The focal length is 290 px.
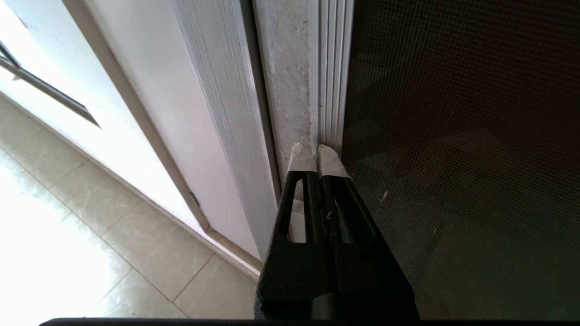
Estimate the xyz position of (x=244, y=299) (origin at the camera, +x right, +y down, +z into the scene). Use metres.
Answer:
(-0.205, 0.615, 1.314)

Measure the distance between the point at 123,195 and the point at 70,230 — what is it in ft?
1.039

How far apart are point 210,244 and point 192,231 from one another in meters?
0.128

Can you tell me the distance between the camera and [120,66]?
2.367 ft

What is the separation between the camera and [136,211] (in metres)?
1.662

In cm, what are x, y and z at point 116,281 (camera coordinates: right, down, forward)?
(-84.3, 57.6, 141.4)

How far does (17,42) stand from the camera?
1313 mm

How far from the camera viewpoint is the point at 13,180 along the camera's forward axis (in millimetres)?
1898

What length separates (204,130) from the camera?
66.1cm

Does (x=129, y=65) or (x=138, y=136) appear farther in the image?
(x=138, y=136)

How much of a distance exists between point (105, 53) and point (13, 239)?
1.597 m

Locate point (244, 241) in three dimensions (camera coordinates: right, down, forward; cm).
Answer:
(-18.1, 30.8, 115.3)

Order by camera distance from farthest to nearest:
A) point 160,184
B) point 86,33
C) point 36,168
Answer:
point 36,168 → point 160,184 → point 86,33

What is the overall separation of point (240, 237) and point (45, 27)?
857 millimetres

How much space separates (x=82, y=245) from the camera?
1.558 m

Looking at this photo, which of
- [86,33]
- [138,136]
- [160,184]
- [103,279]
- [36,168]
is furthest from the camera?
[36,168]

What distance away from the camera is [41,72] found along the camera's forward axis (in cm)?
141.9

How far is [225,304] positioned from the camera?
1.306 m

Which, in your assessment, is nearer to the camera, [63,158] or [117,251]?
[117,251]

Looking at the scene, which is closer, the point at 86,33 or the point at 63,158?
the point at 86,33

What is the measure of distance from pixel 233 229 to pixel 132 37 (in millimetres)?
741

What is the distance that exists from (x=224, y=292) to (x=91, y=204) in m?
1.007

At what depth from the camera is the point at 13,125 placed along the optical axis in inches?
89.29
